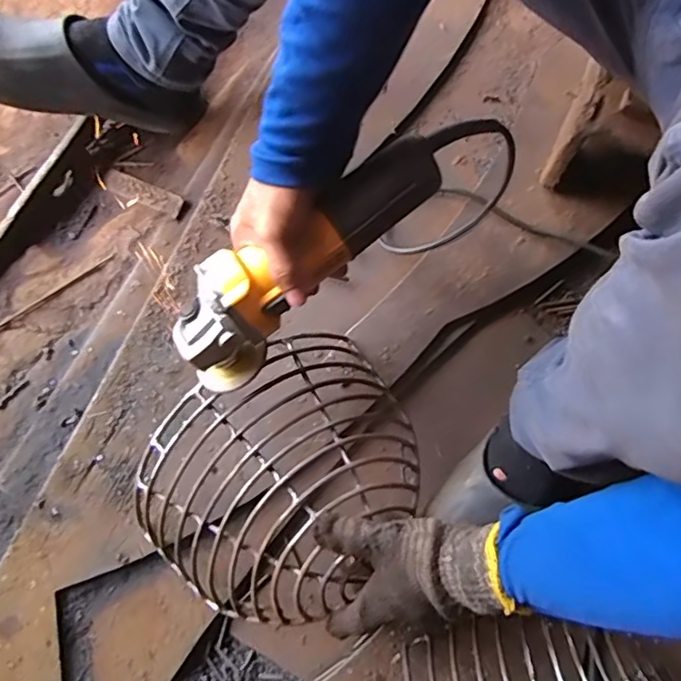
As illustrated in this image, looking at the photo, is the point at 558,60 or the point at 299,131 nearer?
the point at 299,131

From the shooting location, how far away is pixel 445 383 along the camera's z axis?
62.5 centimetres

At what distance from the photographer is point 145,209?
68.6cm

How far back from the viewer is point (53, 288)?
0.680m

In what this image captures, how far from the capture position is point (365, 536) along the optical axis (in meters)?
0.461

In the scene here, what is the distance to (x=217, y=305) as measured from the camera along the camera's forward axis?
17.81 inches

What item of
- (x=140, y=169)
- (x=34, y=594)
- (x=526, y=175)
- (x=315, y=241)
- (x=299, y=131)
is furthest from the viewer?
(x=140, y=169)

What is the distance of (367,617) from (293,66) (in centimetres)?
42.8

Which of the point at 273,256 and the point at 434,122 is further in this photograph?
the point at 434,122

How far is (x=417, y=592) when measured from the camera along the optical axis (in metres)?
0.450

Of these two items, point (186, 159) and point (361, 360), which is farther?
point (186, 159)

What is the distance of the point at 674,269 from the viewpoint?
0.180 meters

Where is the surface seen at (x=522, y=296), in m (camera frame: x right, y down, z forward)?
(0.202, -0.049, 0.634)

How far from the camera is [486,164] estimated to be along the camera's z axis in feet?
2.170

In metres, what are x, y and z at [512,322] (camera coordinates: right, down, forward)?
(0.190, -0.020, 0.634)

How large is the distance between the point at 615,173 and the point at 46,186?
66.7 cm

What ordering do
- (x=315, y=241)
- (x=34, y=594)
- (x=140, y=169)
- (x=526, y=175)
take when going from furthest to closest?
(x=140, y=169) → (x=526, y=175) → (x=34, y=594) → (x=315, y=241)

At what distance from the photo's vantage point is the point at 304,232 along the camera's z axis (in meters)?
0.451

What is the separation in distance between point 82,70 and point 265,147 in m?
0.335

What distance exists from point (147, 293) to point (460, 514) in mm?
414

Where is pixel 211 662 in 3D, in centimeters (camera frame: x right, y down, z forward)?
(-12.6, 31.4, 57.5)

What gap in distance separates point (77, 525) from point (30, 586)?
2.62 inches
